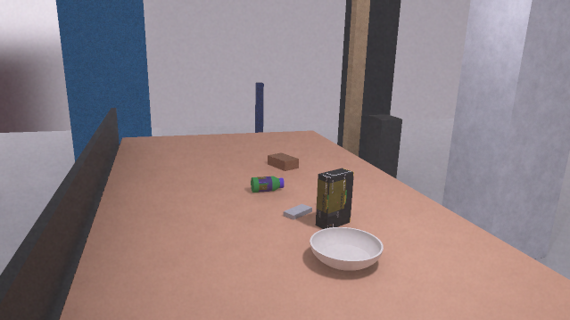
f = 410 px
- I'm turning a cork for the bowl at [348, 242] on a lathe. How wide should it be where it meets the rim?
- 14 centimetres
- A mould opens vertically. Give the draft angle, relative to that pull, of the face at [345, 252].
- 90°
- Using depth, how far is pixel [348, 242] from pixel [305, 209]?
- 19 centimetres
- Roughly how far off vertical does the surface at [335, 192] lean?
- 0°
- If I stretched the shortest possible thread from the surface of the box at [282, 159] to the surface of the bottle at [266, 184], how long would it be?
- 17 centimetres
